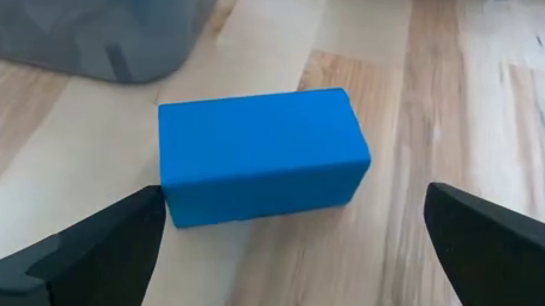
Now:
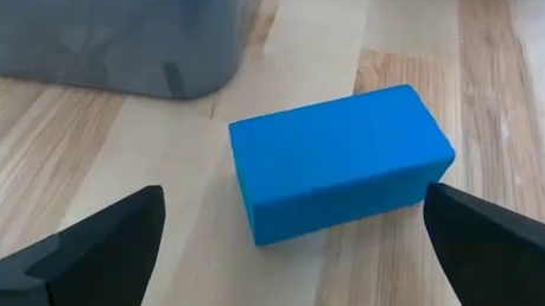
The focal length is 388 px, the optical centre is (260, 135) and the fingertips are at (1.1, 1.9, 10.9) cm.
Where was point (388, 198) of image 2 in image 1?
[310, 195]
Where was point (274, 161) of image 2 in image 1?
[197, 144]
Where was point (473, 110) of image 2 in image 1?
[409, 115]
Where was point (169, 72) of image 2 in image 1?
[112, 55]
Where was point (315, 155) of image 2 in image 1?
[238, 143]
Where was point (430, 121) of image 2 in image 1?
[354, 124]
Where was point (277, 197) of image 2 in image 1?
[195, 180]
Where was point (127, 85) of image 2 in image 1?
[75, 66]
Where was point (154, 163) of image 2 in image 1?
[94, 143]
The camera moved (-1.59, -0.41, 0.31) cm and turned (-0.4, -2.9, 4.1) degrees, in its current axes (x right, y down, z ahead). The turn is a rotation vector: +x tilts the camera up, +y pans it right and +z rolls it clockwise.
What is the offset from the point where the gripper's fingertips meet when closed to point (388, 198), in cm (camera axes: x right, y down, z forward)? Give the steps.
Match in image 1: (310, 195)
Lens distortion: small
With the camera's turn undone = (310, 195) rotated by (0.4, 2.9, -4.1) degrees = (334, 188)
Shift in x = 334 - 388 = -54 px
Pixels from centre = 334 - 260 = 74 px
Depth = (focal length * move right - pixels from centre * move ahead) / shift = (388 * (-1.59) - 74 * 0.31) / (-54) = (-616.92 - 22.94) / (-54) = -639.86 / (-54) = 11.8 cm
Right of the camera = (x - centre x) * depth / focal length = (388 - 260) * 11.8 / 388 = 3.9 cm
Down from the camera = (y - centre y) * depth / focal length = (198 - 135) * 11.8 / 388 = 1.9 cm
From the fingertips = (right, down, depth) - fingertips = (3.9, 1.9, 11.8) - (1.1, 1.9, 10.9) = (2.8, 0.0, 0.9) cm
Between the fingers? maybe
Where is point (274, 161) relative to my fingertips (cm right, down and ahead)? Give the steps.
Match in image 1: (197, 144)
Lens distortion: small
With the camera's turn undone = (197, 144) rotated by (0.4, 2.9, -4.1) degrees = (218, 145)
Shift in x = 218 - 274 = -56 px
Pixels from centre = 218 - 260 = -42 px
Depth = (focal length * move right - pixels from centre * move ahead) / shift = (388 * (-1.59) - (-42) * 0.31) / (-56) = (-616.92 - (-13.02)) / (-56) = -603.9 / (-56) = 10.8 cm
Right of the camera = (x - centre x) * depth / focal length = (274 - 260) * 10.8 / 388 = 0.4 cm
Down from the camera = (y - centre y) * depth / focal length = (161 - 135) * 10.8 / 388 = 0.7 cm
From the fingertips = (right, down, depth) - fingertips = (0.4, 0.7, 10.8) - (1.1, 1.9, 10.9) = (-0.7, -1.2, -0.1) cm
Between the fingers? maybe
